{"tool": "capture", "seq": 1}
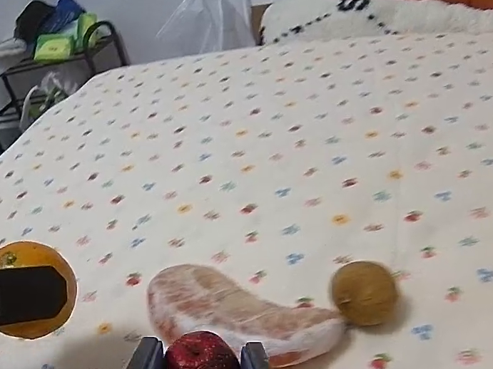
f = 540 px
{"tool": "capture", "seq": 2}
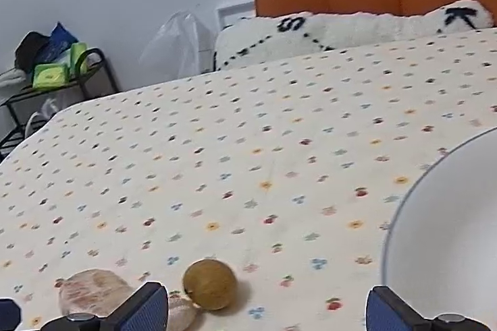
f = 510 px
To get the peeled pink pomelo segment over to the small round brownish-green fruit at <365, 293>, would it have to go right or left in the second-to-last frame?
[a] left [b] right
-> b
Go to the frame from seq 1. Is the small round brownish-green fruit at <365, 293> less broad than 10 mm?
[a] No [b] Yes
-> a
